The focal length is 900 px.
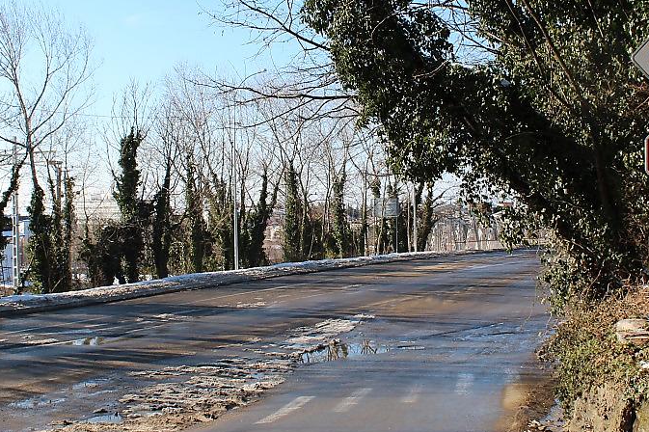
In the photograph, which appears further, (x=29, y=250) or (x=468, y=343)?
(x=29, y=250)

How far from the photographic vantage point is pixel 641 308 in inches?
400

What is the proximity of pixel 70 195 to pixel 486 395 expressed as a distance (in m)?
32.1

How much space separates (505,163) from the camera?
526 inches

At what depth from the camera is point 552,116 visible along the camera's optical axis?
13.0m

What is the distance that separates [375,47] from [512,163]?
8.82 ft

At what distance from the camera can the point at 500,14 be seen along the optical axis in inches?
519

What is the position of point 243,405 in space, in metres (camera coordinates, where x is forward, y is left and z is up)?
(11.14, 1.00, -2.32)

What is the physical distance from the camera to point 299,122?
1454 centimetres

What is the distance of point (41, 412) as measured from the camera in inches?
432

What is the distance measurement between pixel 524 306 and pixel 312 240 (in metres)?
36.1

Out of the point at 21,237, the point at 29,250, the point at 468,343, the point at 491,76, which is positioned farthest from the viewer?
the point at 21,237

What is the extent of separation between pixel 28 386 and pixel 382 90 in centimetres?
678

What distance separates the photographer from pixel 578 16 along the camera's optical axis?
38.5 ft

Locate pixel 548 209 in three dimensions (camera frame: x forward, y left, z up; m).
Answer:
(13.30, -3.30, 0.10)

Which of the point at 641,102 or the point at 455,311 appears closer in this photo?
the point at 641,102

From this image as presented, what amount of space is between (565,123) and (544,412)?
421 centimetres

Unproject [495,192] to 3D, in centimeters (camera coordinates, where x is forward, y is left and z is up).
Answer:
(1403, -266, 37)

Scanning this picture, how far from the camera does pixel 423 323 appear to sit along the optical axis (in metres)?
20.3

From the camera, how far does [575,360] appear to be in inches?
333

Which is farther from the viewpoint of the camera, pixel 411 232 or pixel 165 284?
pixel 411 232

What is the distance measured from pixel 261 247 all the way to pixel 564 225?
4058cm

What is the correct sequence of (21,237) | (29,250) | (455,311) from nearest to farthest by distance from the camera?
(455,311) < (29,250) < (21,237)
